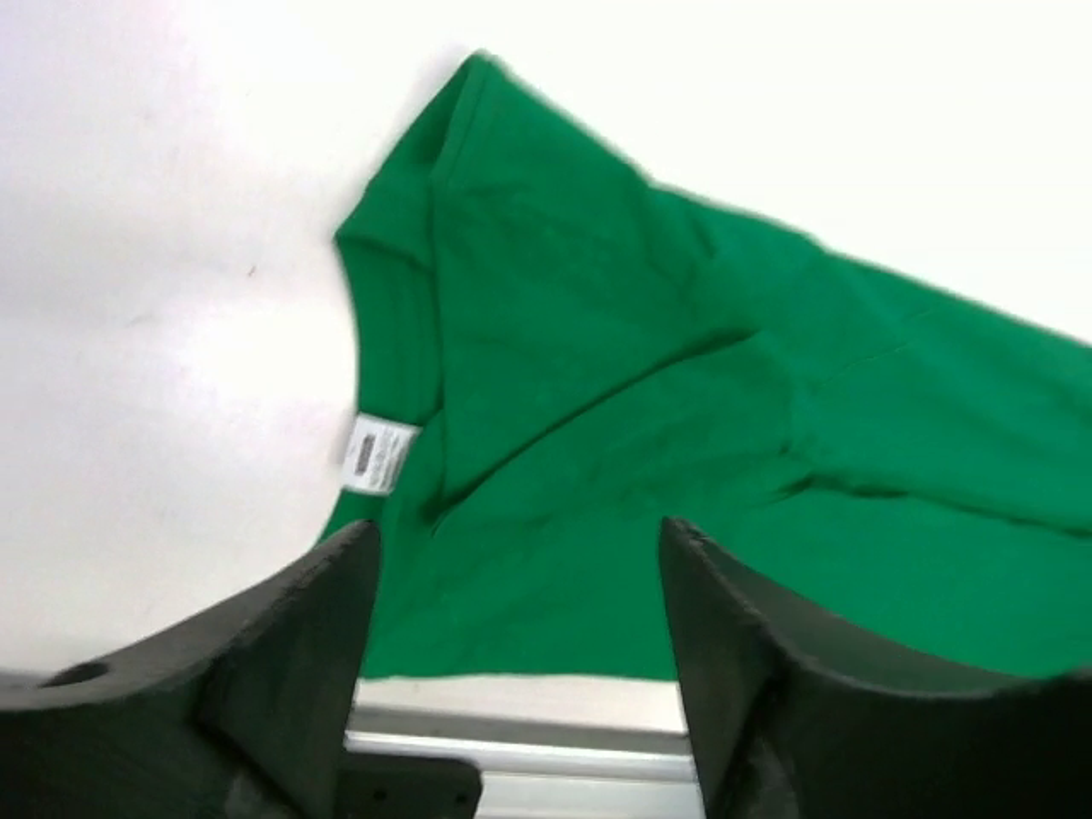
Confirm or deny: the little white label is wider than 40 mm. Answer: No.
